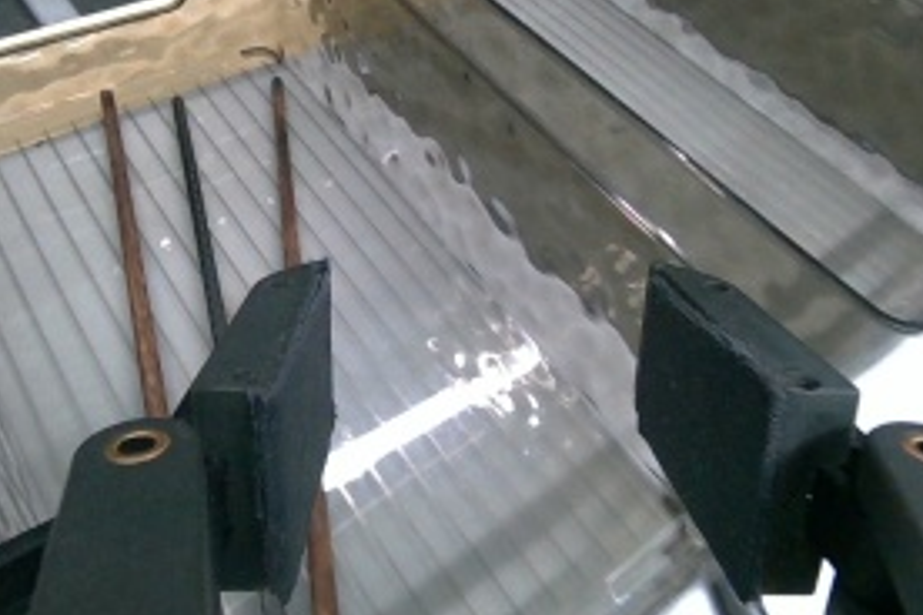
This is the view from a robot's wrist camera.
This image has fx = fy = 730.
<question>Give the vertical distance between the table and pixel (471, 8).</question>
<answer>Its height is 7.0 cm.</answer>
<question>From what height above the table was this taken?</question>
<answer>The camera is at 20.4 cm.</answer>
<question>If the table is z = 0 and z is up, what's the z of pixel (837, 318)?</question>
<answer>It's 7.1 cm up.</answer>
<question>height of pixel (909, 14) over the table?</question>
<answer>Its height is 6.7 cm.</answer>
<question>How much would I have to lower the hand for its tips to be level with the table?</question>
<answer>I'd estimate 11.1 cm.</answer>
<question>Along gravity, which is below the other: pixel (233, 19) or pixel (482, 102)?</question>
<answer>Pixel (233, 19) is lower.</answer>
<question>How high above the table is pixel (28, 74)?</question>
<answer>Its height is 2.0 cm.</answer>
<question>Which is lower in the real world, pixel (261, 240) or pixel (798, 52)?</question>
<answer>It's pixel (261, 240).</answer>
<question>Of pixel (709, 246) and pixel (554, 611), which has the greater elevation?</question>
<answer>Pixel (709, 246) is higher.</answer>
